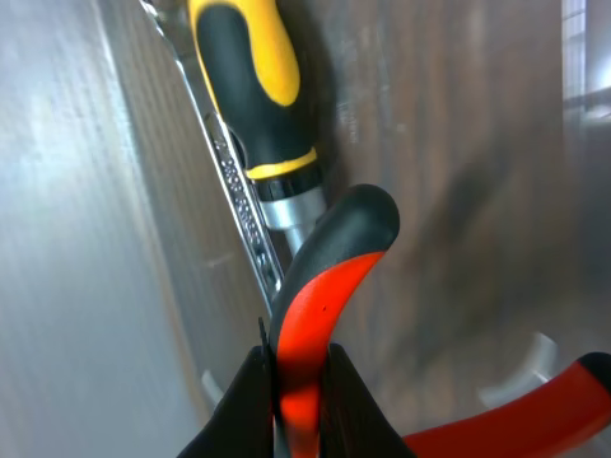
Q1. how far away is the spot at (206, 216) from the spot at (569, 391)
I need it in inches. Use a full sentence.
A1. distance from the spot at (569, 391) to the spot at (206, 216) is roughly 5.0 in

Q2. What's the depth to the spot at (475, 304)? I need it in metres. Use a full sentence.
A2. The spot at (475, 304) lies at roughly 0.166 m from the camera.

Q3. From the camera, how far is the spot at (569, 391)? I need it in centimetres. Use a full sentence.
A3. The distance from the camera to the spot at (569, 391) is 10.2 cm.

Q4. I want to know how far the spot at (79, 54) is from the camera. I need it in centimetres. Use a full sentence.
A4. The z-distance from the camera to the spot at (79, 54) is 14.7 cm.

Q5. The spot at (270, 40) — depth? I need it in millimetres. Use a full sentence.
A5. Seen from the camera, the spot at (270, 40) lies at a depth of 116 mm.

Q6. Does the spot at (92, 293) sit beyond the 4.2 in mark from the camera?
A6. Yep.

